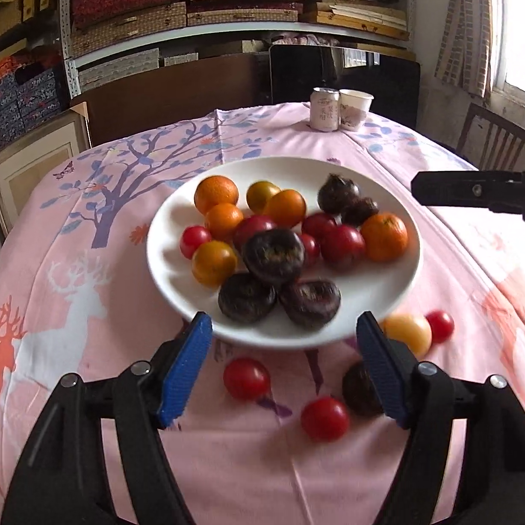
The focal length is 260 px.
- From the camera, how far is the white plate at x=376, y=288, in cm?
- Around 21.2 cm.
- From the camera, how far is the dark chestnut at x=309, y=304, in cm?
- Around 17.7 cm.
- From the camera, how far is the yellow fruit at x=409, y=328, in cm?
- Around 15.5 cm.
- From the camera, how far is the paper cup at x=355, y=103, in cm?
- Around 47.6 cm.
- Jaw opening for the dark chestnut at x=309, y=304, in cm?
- Around 4.1 cm.
